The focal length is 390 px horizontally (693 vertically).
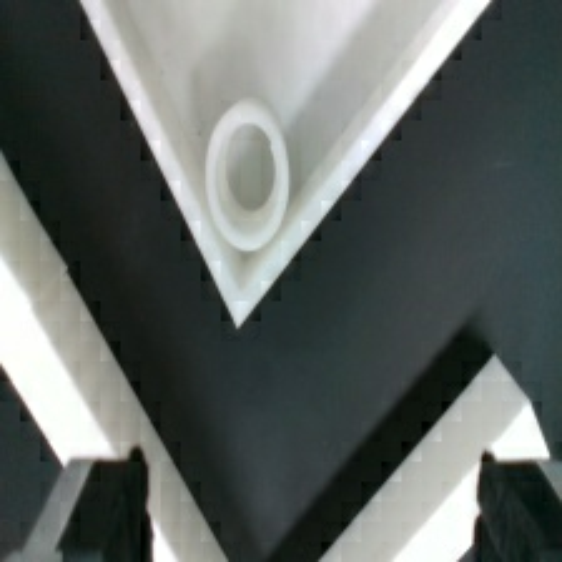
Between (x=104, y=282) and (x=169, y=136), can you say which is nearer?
(x=169, y=136)

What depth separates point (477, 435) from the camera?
0.188 meters

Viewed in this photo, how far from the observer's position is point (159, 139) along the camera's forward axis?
0.158 metres

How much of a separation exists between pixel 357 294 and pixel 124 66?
0.118m

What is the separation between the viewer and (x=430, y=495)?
0.625 ft

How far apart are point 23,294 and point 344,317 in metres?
0.140

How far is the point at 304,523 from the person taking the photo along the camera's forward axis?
0.215 metres

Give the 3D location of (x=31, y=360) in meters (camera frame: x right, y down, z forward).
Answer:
(-0.105, 0.019, 0.164)

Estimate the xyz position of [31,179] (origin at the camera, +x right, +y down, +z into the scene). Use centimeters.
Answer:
(-11.4, -2.5, 17.9)

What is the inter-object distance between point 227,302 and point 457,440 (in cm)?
11.9

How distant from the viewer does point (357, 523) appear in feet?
0.688

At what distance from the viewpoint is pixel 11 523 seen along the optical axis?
0.685ft

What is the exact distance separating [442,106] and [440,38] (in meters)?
0.033

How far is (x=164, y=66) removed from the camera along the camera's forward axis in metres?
0.172

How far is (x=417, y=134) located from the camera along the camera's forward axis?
0.184 m

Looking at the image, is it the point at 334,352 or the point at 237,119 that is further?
the point at 334,352

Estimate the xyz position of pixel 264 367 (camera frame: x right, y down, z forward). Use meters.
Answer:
(-0.010, 0.026, 0.199)

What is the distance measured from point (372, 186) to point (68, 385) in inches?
5.60

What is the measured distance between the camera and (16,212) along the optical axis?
172mm

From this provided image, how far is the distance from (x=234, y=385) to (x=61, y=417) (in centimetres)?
7.6

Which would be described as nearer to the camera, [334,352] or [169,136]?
[169,136]
